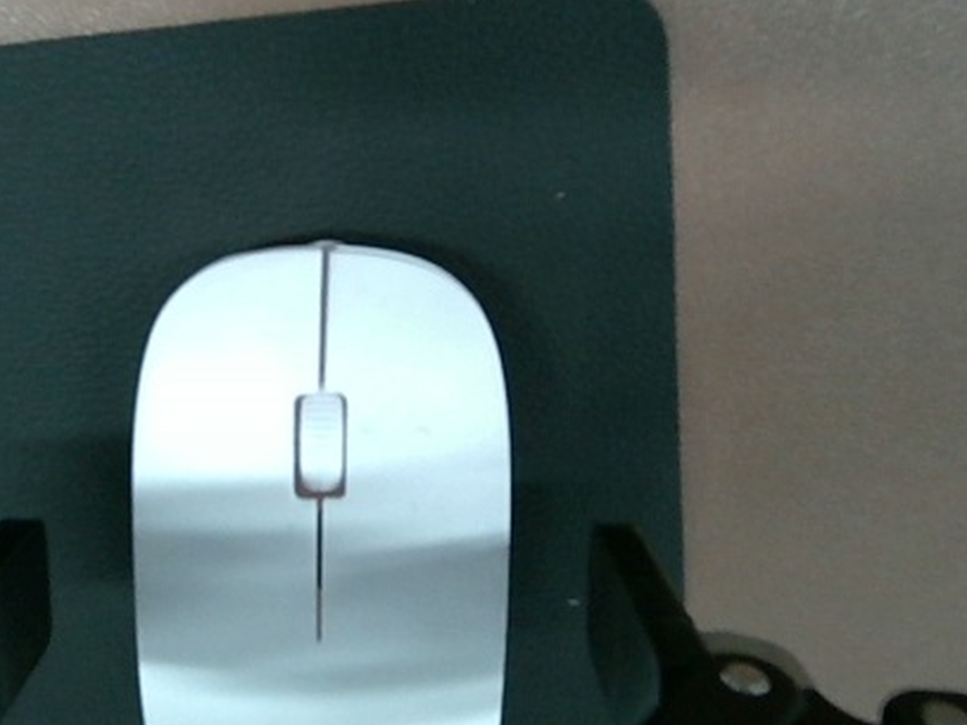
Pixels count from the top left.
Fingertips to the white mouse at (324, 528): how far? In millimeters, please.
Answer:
~34 mm
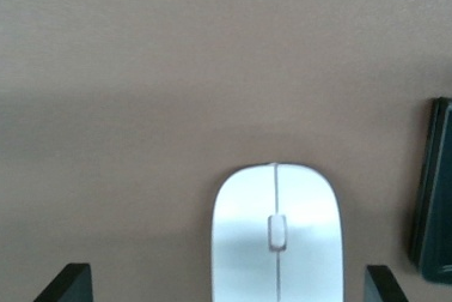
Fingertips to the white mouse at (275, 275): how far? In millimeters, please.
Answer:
~38 mm
